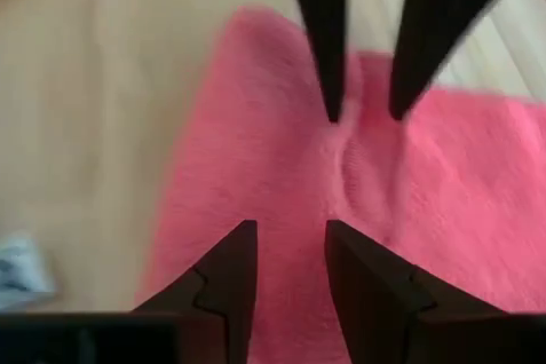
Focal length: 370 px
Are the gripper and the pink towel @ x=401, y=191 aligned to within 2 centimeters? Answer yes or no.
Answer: no
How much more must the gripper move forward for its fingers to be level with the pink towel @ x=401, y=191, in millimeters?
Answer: 64 millimeters
